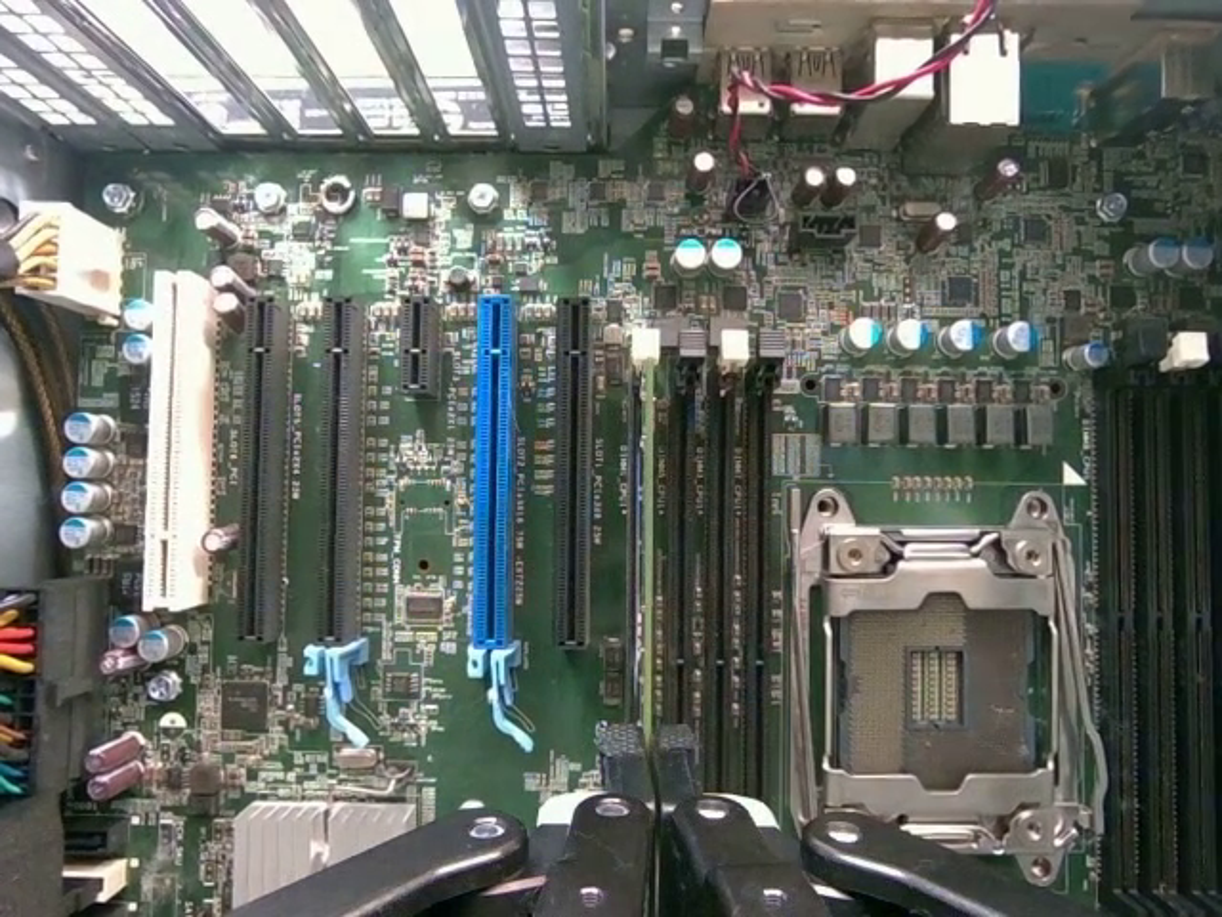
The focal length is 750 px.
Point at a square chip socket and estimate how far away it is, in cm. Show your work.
Pixel: (948, 717)
Endpoints: (798, 685), (1064, 688)
Apparent size = √((1064 − 798)² + (688 − 685)²) = 266 px
True size ≈ 7.0 cm
Distance from the camera = focal length × true size ÷ apparent size = 750 × 7.0 ÷ 266 = 19.7 cm
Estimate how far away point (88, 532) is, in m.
0.192
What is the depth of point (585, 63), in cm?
16.4
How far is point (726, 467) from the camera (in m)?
0.198
